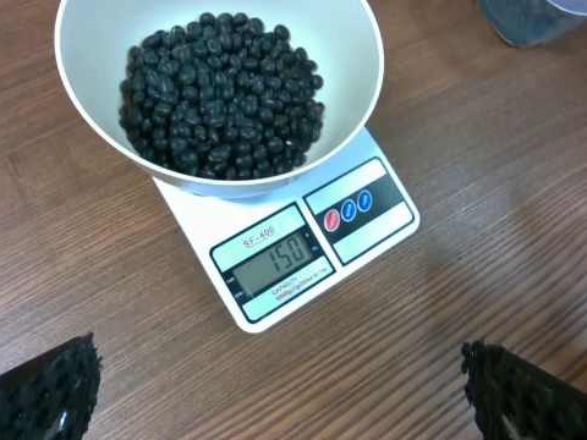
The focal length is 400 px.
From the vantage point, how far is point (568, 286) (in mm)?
314

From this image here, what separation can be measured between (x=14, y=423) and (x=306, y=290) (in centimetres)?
20.3

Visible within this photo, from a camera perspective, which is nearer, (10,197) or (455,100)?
(10,197)

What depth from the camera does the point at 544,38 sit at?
0.356 meters

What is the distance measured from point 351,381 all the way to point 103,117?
0.729 feet

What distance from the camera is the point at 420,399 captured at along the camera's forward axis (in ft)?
0.889

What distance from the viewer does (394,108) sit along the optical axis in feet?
1.096

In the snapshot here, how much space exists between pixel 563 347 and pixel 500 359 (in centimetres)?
27.4

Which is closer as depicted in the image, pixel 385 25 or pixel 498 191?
pixel 498 191

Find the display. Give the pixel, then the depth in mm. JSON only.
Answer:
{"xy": [272, 259], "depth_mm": 262}

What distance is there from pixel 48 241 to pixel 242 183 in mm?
162

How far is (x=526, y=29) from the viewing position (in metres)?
0.348

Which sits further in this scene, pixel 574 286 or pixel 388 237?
pixel 574 286

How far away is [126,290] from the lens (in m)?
0.259

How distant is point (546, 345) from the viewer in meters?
0.297

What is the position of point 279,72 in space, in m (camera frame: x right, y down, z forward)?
(-0.009, -0.098, 0.263)

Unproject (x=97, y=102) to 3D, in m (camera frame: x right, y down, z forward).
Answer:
(-0.105, -0.063, 0.210)

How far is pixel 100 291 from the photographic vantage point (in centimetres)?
25.6
